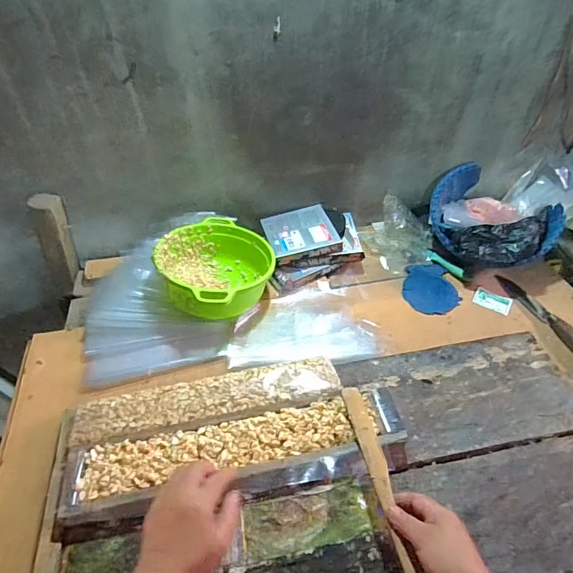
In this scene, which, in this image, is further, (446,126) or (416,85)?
(446,126)

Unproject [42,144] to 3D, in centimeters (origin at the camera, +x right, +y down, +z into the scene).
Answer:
(-41.2, -24.0, 67.5)

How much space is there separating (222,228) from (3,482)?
20.57 inches

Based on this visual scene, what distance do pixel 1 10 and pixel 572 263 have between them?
43.35 inches

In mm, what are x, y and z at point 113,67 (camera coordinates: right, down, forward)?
(-263, -333, 608)

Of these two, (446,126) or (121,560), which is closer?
(121,560)

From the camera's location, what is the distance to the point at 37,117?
64.5cm

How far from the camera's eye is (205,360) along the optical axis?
68.1 cm

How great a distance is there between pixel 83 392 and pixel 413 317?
578 millimetres

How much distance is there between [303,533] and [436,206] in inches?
25.80

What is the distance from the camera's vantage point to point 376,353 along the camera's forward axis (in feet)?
2.237

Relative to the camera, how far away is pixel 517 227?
73.8cm

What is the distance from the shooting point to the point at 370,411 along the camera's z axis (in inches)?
21.32

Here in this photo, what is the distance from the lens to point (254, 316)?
2.407 feet

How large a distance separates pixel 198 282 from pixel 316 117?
0.374m

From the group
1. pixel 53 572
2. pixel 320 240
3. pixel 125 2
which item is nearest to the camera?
pixel 53 572

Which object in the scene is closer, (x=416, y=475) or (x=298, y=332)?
(x=416, y=475)

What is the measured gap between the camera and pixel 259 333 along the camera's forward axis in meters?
0.717

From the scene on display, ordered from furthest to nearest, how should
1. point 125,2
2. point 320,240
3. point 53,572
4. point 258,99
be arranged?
point 320,240, point 258,99, point 125,2, point 53,572

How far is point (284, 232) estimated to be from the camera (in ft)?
2.682

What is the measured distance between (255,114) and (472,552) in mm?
680

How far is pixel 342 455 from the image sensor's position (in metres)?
0.509

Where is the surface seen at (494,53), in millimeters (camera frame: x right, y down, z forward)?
(363, -407, 698)
